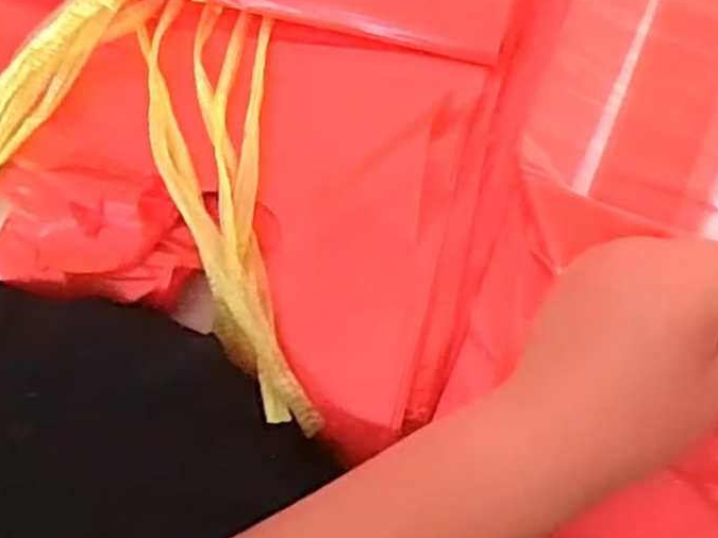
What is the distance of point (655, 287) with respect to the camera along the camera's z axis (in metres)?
0.31

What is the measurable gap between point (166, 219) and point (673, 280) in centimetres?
25.2

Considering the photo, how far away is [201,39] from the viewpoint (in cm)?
44.8

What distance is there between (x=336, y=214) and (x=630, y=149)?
153mm

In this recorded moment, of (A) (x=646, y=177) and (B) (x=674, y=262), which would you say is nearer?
(B) (x=674, y=262)

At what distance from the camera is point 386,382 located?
1.316 ft

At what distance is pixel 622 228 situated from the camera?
37.6 cm

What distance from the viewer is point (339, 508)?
12.54 inches

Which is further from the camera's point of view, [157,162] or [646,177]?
[157,162]

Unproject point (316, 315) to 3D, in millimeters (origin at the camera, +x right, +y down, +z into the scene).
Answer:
(-19, 21, 415)

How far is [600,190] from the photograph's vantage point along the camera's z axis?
390 millimetres

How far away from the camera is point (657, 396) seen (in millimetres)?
305

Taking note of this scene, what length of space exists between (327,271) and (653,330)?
0.561 ft

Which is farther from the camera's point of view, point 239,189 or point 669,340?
point 239,189

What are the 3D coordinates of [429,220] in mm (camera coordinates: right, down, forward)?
(37, -25, 409)

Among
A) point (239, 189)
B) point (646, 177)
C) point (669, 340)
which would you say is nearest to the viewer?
point (669, 340)

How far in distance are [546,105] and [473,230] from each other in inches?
2.92

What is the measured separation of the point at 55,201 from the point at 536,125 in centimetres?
25.0

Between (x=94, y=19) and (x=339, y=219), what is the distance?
168 mm

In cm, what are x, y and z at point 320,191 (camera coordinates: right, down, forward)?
(-1.8, -4.1, 42.2)

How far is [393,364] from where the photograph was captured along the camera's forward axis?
0.40 meters

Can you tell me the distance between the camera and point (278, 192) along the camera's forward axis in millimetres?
426

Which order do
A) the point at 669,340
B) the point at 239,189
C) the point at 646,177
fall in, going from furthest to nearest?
the point at 239,189
the point at 646,177
the point at 669,340
